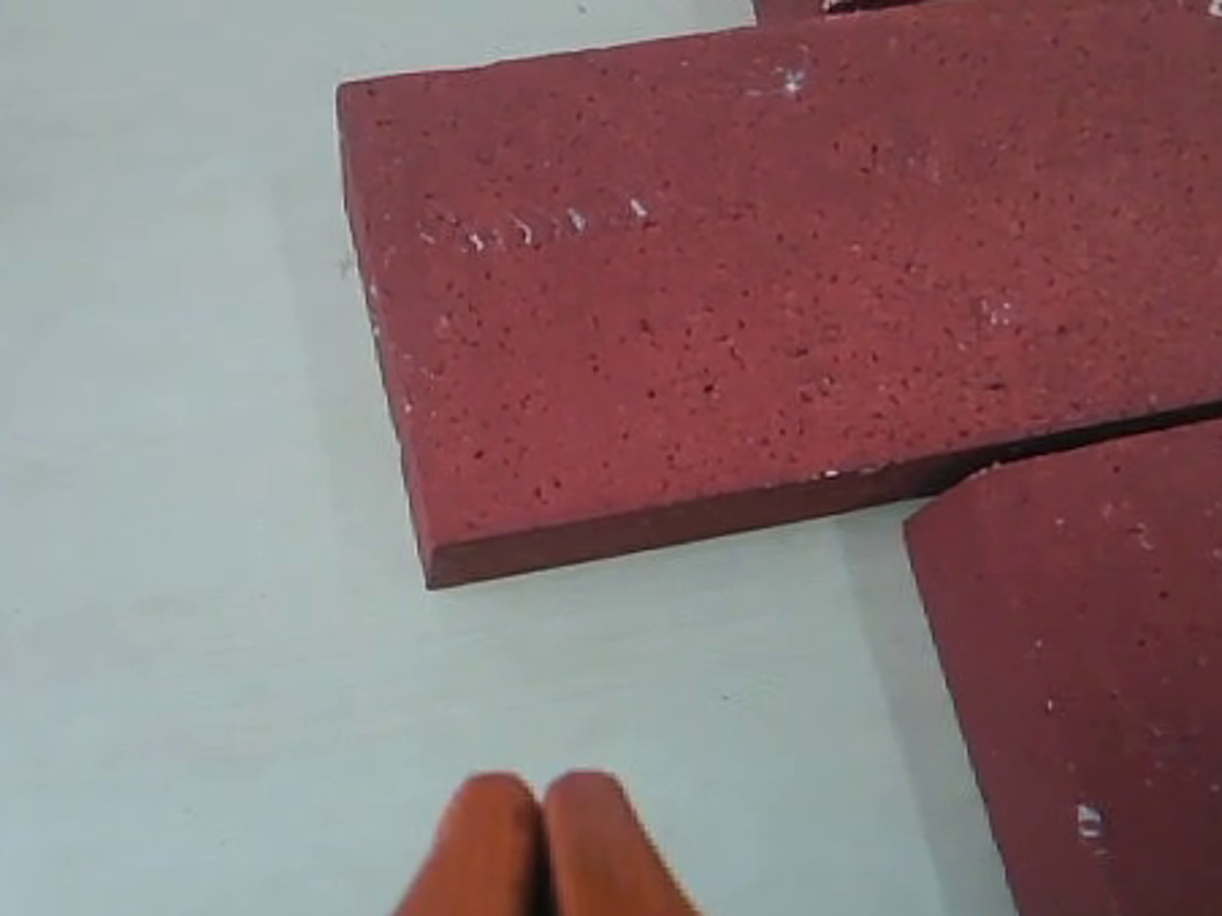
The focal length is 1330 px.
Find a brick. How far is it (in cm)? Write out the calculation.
Position in the image: (735, 280)
Opposite edges: (808, 24), (899, 497)
Span in the image = √((899 − 808)² + (497 − 24)²) = 482 px
True span ≈ 12.2 cm
Distance from the camera = focal length × true span ÷ span in the image = 1330 × 12.2 ÷ 482 = 33.7 cm
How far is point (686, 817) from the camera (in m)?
0.334
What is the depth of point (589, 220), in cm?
32.0
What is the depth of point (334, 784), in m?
0.328
